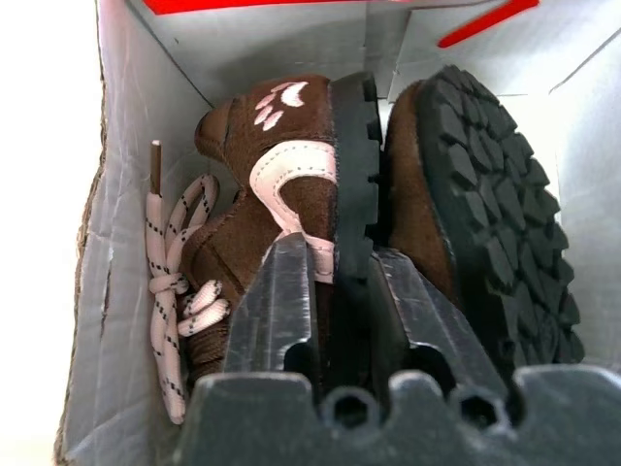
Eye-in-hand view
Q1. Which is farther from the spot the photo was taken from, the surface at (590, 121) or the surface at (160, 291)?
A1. surface at (590, 121)

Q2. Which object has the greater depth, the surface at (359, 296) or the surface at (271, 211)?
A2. surface at (271, 211)

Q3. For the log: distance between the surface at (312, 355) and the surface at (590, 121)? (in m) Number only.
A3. 0.18

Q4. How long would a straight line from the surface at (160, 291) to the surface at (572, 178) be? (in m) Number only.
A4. 0.19

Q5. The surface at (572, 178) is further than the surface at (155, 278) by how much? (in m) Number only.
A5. 0.05

